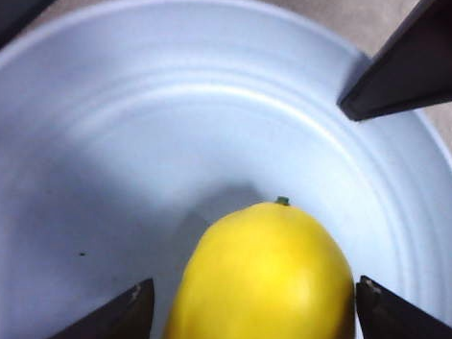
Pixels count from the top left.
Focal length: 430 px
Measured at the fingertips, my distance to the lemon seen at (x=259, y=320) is 0.9 inches.
